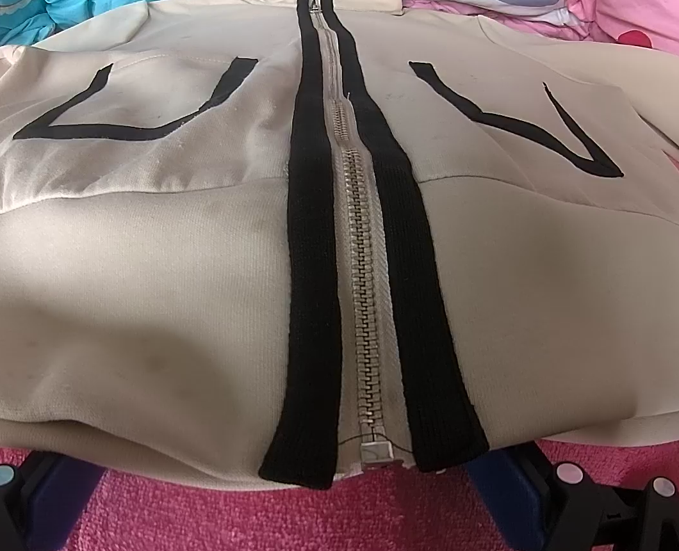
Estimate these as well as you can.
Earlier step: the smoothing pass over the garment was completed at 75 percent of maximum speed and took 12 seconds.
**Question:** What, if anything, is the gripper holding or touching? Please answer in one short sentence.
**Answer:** It is not visibly gripping anything, although its fingers are near the lower hem of the garment.

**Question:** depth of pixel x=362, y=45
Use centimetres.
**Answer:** 27.3

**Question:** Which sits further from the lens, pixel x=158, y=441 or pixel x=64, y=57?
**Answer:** pixel x=64, y=57

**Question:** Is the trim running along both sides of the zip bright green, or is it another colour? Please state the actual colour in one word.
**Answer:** Black

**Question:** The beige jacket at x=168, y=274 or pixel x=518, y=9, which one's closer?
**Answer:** beige jacket at x=168, y=274

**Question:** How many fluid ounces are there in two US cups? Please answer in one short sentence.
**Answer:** There are 16 US fluid ounces in two US cups.

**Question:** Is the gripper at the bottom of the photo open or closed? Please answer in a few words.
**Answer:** The gripper is open.

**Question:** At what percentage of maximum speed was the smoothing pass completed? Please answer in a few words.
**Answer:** 75 percent of maximum speed

